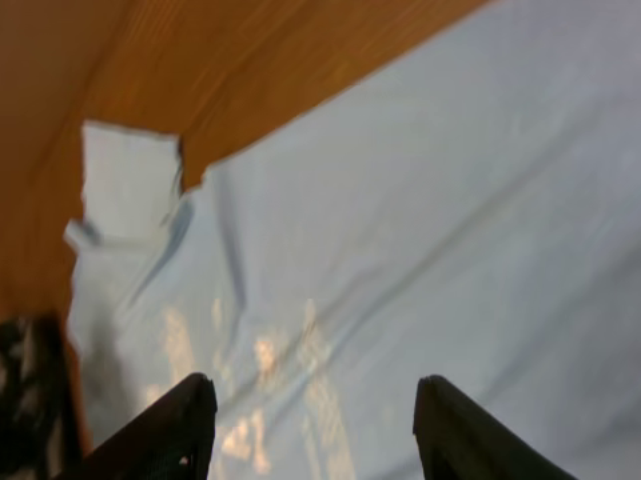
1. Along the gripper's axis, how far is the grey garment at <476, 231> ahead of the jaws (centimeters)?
I'd say 15.6 cm.
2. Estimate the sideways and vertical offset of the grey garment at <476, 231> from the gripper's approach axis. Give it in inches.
You'd move 3.6 in to the right and 1.1 in down.
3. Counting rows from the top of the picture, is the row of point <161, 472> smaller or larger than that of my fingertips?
The row number is larger for point <161, 472>.
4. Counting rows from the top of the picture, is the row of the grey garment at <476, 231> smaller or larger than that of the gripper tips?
The row number is smaller for the grey garment at <476, 231>.
